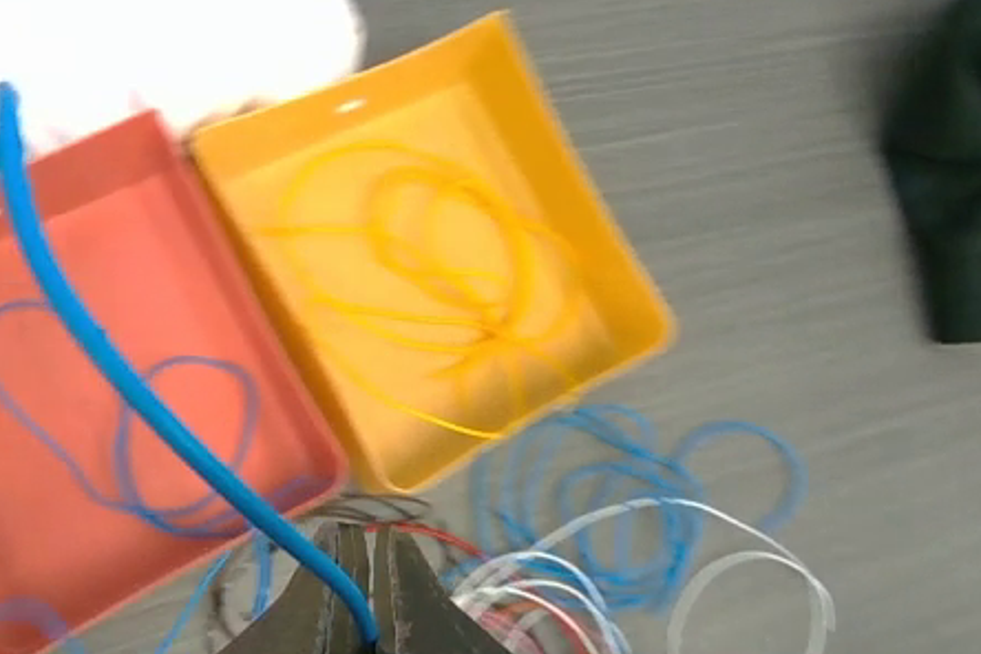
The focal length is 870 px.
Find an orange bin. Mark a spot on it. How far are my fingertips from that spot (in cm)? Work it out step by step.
Where the fingertips would meet: pixel (367, 537), depth ~ 14.9 cm
Orange bin: pixel (420, 188), depth ~ 49.7 cm
Ahead = object depth - fingertip depth = 49.7 - 14.9 = 34.8 cm
Right of the fingertips ~ 2.3 cm
Down from the fingertips ~ -15.7 cm
Straight-line distance = sqrt(ahead**2 + right**2 + down**2) = sqrt(34.8**2 + 2.3**2 + (-15.7)**2) = 38.2 cm
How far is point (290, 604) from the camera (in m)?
0.100
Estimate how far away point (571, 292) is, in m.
0.509
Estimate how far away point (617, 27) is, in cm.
54.8
